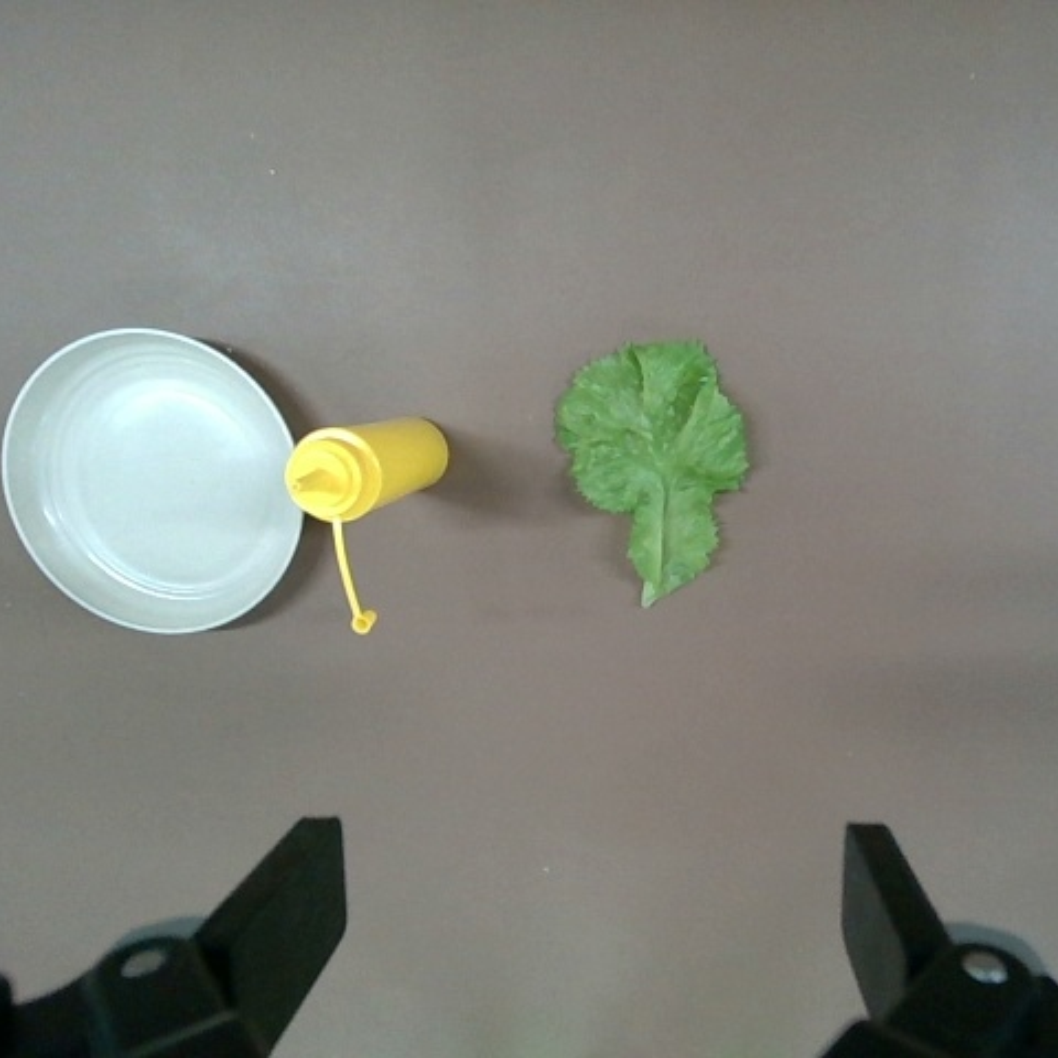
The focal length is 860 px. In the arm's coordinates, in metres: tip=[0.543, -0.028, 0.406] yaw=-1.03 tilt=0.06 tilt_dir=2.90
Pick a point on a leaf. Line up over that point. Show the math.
Leaf: at (649, 430)
Spot straight below the gripper: (660, 530)
Error right in the image ≈ -0.008 m
Error up in the image ≈ 0.063 m
Image right, in the arm's axes = (cos(yaw), sin(yaw)) = (cos(-1.03), sin(-1.03)) = (0.515, -0.857)
Image up, in the arm's axes = (-sin(yaw), cos(yaw)) = (0.857, 0.515)
Move = error right · image right + error up · image up = -0.008 · (0.515, -0.857) + 0.063 · (0.857, 0.515) = (0.050, 0.039) m
Target = tip + move = (0.543, -0.028) + (0.050, 0.039) = (0.593, 0.011) m
Length of the move = √(0.050² + 0.039²) = 0.063 m
Already lined up (within 0.02 m)? 0.063 ≥ 0.02, so no
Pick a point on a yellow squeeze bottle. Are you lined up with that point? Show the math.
Yellow squeeze bottle: at (347, 472)
Spot straight below the gripper: (660, 530)
Error right in the image ≈ -0.149 m
Error up in the image ≈ 0.049 m
Image right, in the arm's axes = (cos(yaw), sin(yaw)) = (cos(-1.03), sin(-1.03)) = (0.515, -0.857)
Image up, in the arm's axes = (-sin(yaw), cos(yaw)) = (0.857, 0.515)
Move = error right · image right + error up · image up = -0.149 · (0.515, -0.857) + 0.049 · (0.857, 0.515) = (-0.035, 0.153) m
Target = tip + move = (0.543, -0.028) + (-0.035, 0.153) = (0.508, 0.125) m
Length of the move = √((-0.035)² + 0.153²) = 0.157 m
Lined up (within 0.02 m)? 0.157 ≥ 0.02, so no
